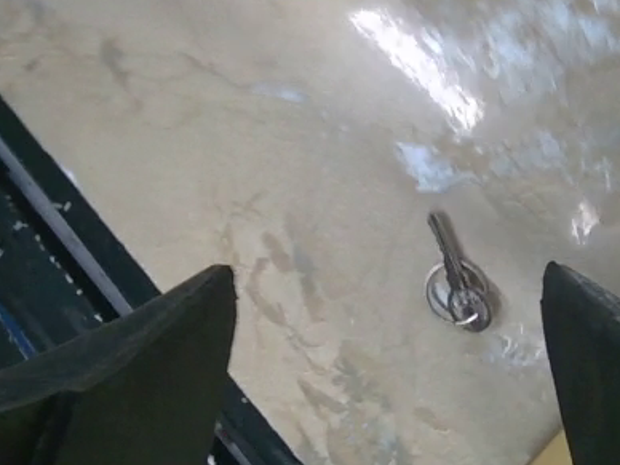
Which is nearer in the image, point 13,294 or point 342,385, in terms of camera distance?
point 342,385

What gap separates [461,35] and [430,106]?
0.084 feet

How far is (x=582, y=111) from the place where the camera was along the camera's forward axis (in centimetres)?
18.2

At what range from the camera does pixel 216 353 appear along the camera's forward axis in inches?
5.39

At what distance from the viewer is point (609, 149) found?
7.07 inches

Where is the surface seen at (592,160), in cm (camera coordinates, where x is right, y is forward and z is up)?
(8.7, 18.3, 2.2)

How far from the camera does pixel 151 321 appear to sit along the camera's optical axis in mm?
110

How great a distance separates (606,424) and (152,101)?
0.781 ft

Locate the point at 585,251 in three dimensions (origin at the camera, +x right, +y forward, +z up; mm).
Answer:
(87, 191, -6)

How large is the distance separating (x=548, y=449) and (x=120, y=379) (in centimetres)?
16.0

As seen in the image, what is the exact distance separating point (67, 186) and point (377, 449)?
203 mm

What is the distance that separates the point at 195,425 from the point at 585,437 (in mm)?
73

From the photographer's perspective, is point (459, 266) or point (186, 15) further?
point (186, 15)

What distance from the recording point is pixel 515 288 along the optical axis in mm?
207

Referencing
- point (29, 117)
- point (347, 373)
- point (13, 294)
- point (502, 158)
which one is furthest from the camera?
point (13, 294)

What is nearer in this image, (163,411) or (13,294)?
(163,411)

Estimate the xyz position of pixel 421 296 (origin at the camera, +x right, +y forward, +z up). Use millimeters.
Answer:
(41, 229, -23)

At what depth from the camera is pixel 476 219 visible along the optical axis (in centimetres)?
20.9

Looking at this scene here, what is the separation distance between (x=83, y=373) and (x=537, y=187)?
152 mm

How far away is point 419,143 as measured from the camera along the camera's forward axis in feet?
0.71

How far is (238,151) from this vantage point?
264 millimetres

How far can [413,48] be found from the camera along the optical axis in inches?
8.25

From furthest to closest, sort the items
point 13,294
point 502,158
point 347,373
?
point 13,294, point 347,373, point 502,158
